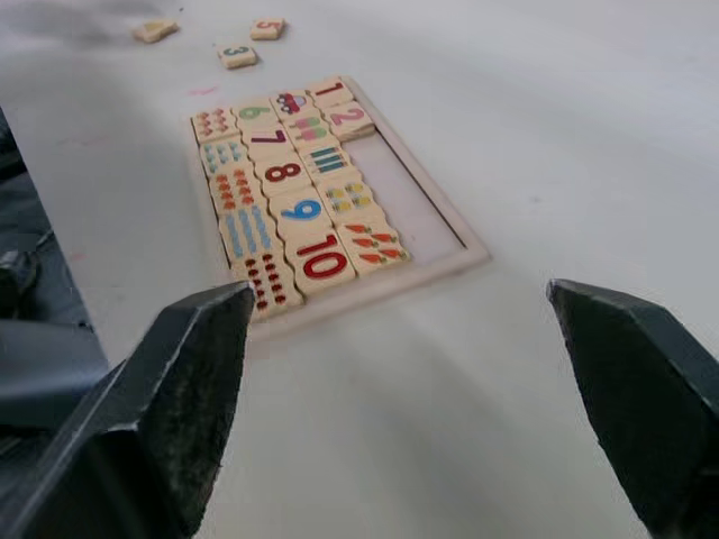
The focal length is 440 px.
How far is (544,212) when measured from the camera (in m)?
0.230

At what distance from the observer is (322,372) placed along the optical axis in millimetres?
180

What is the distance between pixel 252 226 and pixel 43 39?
0.373 m

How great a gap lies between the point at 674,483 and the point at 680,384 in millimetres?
15

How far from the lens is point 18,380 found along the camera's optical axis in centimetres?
34.8

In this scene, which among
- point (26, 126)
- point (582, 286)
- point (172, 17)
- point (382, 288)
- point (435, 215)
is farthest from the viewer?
point (172, 17)

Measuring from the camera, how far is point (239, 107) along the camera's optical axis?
31.1 cm

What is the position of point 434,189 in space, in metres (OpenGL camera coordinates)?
(0.042, 0.044, -0.245)

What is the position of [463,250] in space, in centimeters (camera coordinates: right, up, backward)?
(5.1, 0.8, -21.6)

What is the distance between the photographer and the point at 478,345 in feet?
0.601

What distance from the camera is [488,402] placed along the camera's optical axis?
16.7cm

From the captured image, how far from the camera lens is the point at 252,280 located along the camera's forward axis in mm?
208

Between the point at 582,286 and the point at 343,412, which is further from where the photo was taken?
the point at 343,412

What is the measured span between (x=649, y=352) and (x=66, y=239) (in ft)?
0.893

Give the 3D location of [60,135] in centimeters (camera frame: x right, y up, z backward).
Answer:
(-21.4, 9.5, -30.9)

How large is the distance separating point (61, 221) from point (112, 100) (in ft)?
0.444

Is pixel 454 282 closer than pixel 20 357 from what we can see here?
Yes

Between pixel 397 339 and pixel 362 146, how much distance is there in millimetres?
137

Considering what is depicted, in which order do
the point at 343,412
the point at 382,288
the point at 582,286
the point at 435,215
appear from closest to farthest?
the point at 582,286, the point at 343,412, the point at 382,288, the point at 435,215

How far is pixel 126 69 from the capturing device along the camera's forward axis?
1.212ft

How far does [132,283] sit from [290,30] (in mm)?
292

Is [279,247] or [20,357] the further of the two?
[20,357]

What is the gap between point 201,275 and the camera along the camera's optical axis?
0.216m
